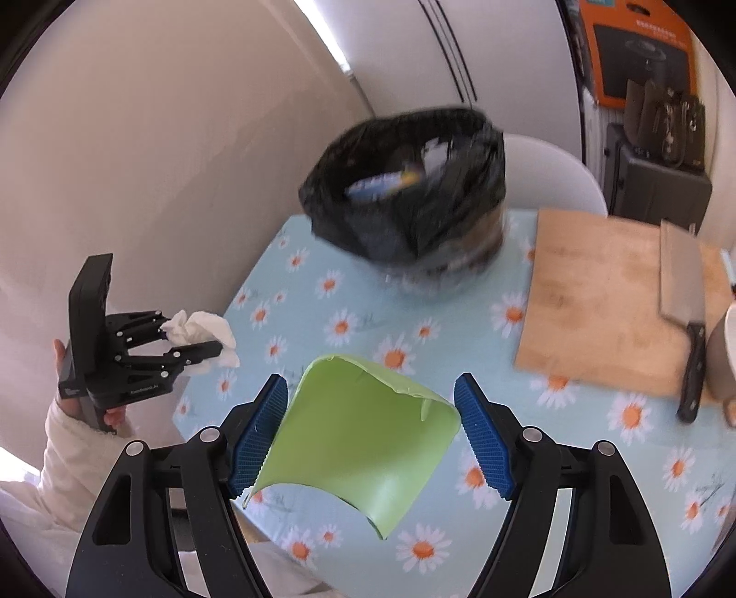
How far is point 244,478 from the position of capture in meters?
0.068

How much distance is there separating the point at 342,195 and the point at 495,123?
1091mm

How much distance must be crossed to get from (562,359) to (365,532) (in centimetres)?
28.9

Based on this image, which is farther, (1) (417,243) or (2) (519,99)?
(2) (519,99)

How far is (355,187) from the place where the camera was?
0.376 m

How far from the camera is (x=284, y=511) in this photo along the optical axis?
0.967 feet

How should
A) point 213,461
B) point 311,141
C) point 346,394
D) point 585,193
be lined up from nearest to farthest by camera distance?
1. point 213,461
2. point 346,394
3. point 585,193
4. point 311,141

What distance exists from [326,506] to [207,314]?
26.2cm

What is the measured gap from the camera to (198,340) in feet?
0.794

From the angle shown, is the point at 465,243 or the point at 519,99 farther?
the point at 519,99

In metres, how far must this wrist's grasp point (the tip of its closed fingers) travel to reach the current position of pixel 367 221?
0.167

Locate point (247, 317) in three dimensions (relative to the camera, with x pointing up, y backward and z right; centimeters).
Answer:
(-2.4, -55.2, -24.7)

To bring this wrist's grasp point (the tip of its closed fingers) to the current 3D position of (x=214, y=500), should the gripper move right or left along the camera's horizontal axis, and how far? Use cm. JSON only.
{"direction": "left", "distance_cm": 3.7}

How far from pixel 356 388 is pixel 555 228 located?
371 mm

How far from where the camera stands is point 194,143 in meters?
0.488

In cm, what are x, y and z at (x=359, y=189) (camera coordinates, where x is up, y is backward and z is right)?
(16.3, -37.3, -1.0)

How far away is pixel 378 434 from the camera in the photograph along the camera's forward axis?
0.125 m

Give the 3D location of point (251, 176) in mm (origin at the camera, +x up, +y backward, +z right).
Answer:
(333, -633, -298)

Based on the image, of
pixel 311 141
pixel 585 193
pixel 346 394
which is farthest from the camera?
pixel 311 141

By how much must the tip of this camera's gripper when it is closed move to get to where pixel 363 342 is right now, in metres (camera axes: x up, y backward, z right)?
(-0.014, -0.264, -0.006)

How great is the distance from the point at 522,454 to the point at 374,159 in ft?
1.449

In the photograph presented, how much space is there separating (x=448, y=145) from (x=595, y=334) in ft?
0.915

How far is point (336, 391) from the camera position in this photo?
4.64 inches

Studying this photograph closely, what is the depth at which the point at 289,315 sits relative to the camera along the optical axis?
0.496 meters

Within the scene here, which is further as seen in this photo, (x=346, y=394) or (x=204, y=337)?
(x=204, y=337)

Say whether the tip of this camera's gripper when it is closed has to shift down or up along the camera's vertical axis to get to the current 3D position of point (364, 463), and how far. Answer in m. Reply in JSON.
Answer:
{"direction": "down", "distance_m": 0.041}

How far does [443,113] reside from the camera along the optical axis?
1.039 feet
